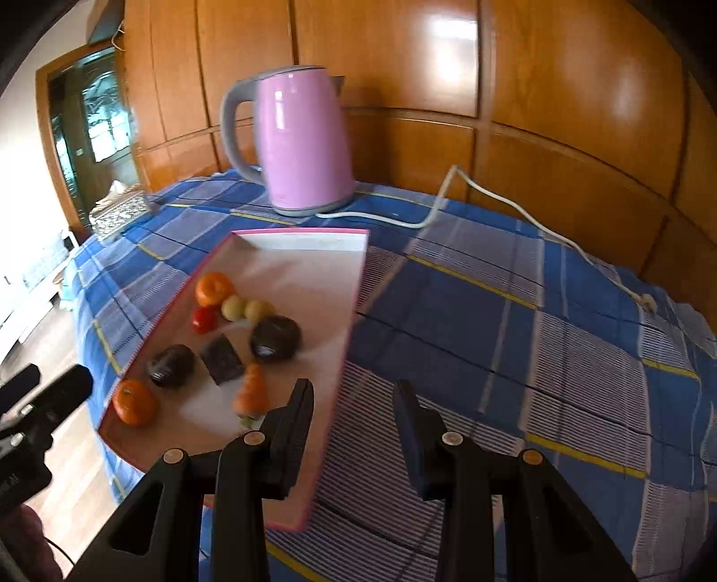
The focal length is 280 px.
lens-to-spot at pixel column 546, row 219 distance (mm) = 374
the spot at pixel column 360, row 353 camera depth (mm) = 226
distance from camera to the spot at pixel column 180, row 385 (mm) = 202
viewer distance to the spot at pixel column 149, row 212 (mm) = 538
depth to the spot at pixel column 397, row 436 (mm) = 175
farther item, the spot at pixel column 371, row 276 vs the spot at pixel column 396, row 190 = spot at pixel column 396, row 190
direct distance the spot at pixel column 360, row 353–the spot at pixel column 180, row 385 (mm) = 162
